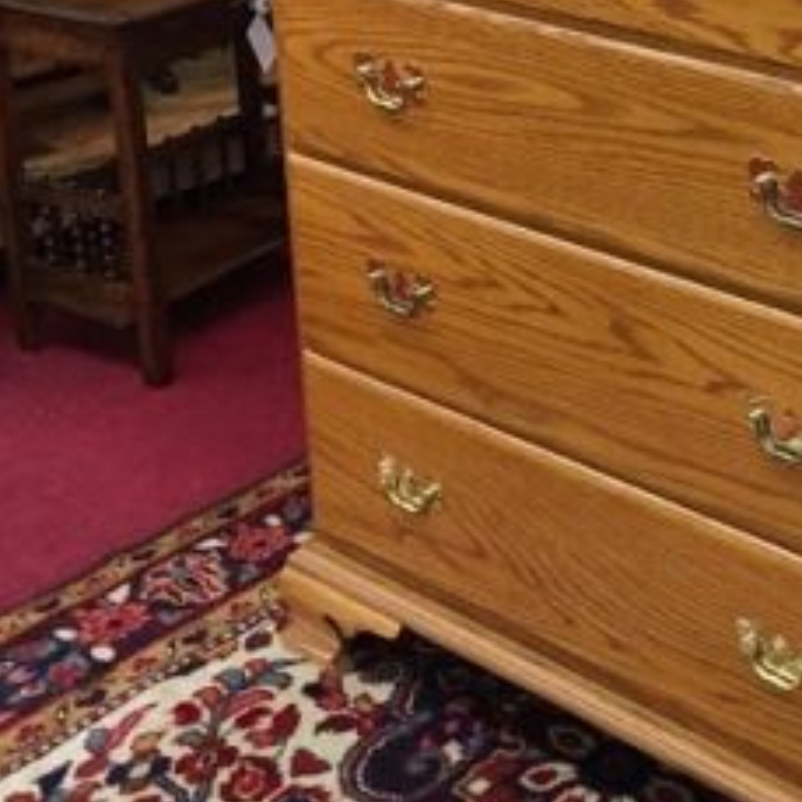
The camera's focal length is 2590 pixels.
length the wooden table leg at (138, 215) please 0.47 metres
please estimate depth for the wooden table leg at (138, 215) 3.53 metres
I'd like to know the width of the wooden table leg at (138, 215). 0.04 metres
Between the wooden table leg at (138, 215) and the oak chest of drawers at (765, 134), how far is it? 1.31 metres
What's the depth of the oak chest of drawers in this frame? 2.53 metres
